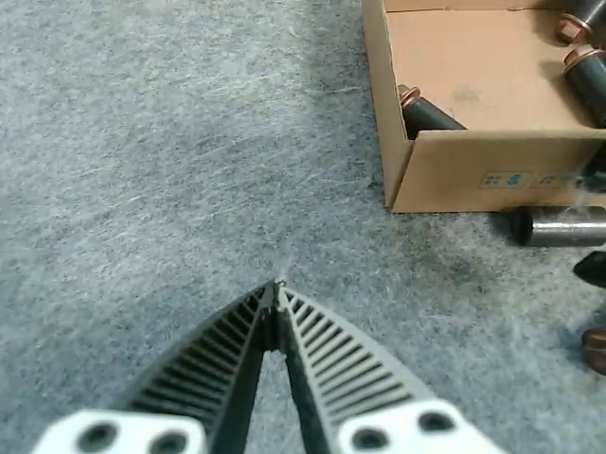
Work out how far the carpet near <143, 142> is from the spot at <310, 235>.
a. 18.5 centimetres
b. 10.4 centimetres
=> b. 10.4 centimetres
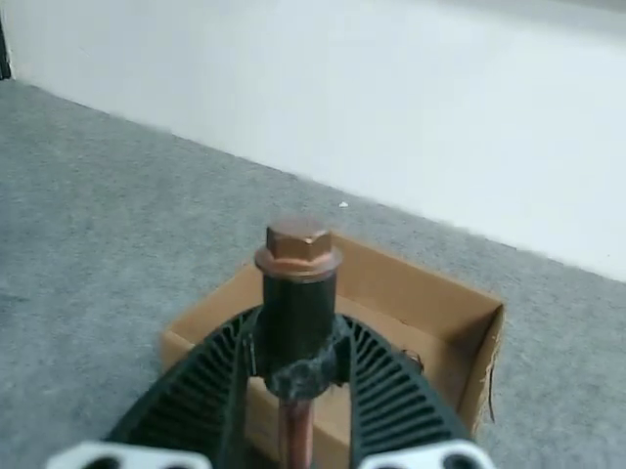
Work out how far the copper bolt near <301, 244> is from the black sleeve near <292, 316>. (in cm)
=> 1.8 centimetres
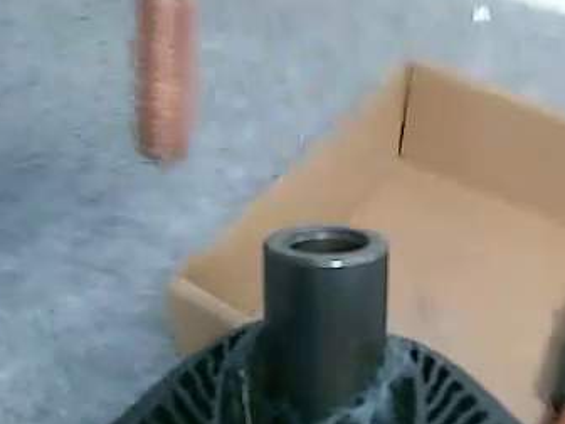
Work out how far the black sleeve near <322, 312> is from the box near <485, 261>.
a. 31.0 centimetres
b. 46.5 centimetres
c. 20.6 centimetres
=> c. 20.6 centimetres
